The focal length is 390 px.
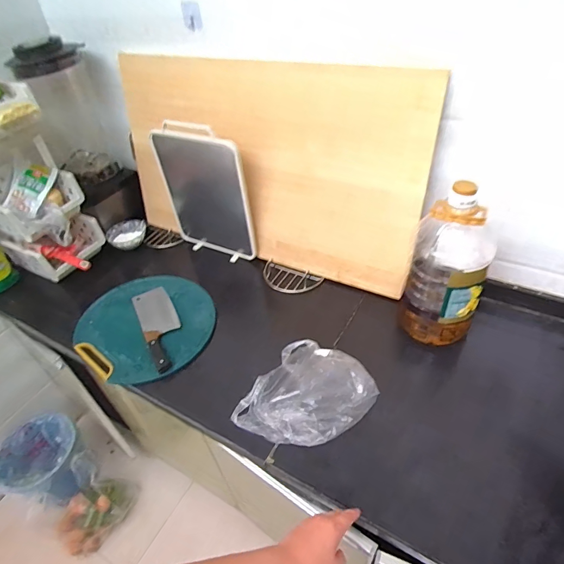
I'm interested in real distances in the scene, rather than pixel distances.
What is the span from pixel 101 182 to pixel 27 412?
885 millimetres

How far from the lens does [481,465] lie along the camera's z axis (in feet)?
2.072

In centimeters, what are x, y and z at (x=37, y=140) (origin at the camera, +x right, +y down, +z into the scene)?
(-66.1, -38.2, 106.4)

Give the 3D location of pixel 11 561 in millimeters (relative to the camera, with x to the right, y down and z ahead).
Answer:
(-906, 936, 1328)

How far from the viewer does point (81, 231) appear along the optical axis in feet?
3.963

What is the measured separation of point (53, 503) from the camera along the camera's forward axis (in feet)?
4.088

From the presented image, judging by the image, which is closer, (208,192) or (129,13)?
(129,13)

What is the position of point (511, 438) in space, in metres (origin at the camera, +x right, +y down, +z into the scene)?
(0.396, 0.270, 0.674)

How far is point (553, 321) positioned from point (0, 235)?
1.493m

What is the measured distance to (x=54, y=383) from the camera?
1.480m

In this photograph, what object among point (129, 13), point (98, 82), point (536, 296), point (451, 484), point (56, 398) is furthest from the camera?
point (56, 398)

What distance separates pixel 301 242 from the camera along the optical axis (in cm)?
101.2

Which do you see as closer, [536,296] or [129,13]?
[536,296]

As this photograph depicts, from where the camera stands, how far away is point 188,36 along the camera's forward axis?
3.190 ft

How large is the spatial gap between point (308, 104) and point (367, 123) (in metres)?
0.133

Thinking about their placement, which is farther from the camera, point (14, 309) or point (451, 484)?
point (14, 309)

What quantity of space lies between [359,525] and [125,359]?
600 mm

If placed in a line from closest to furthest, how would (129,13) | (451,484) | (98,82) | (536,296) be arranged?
(451,484), (536,296), (129,13), (98,82)

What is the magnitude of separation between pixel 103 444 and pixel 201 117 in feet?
4.078

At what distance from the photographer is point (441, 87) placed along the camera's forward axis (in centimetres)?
72.1

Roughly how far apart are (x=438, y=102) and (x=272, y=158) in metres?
0.404

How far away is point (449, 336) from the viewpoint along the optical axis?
2.737ft

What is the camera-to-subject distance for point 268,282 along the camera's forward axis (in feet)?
3.541
